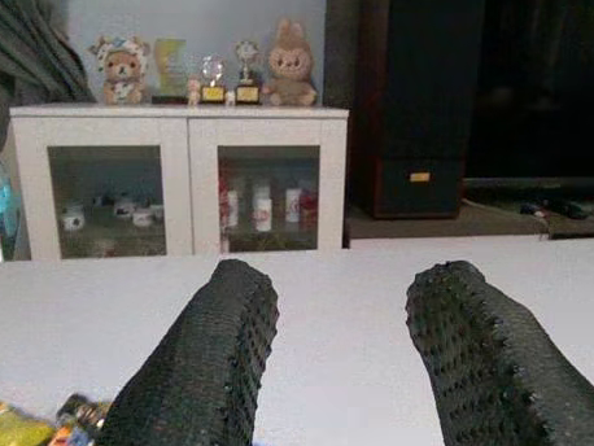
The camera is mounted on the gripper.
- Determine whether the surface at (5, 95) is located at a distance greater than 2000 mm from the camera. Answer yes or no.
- no
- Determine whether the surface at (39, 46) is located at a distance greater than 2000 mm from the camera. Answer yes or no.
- no
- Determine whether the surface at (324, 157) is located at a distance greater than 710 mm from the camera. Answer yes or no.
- yes
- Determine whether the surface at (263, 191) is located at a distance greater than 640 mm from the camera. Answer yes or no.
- yes
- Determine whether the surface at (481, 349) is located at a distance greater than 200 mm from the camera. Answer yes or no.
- no
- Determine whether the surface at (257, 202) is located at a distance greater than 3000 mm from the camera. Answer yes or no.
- no
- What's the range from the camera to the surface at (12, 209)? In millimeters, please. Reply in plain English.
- About 1377 mm from the camera.
